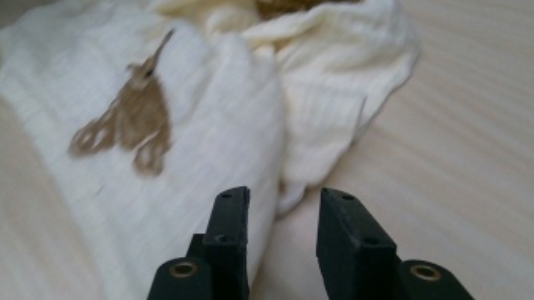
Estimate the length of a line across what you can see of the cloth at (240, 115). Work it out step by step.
Actual size ≈ 20.3 cm
Opposite edges: (49, 168), (410, 68)
Apparent size = √((410 - 49)² + (168 - 68)²) = 375 px
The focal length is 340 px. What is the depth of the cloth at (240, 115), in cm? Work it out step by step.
Depth = focal length × actual size / apparent size = 340 × 20.3 / 375 = 18.4 cm
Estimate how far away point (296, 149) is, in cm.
17.1
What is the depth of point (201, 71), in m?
0.166
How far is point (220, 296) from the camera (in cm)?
7.4
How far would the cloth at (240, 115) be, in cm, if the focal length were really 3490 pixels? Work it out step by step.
Depth = focal length × actual size / apparent size = 3490 × 20.3 / 375 = 188.9 cm
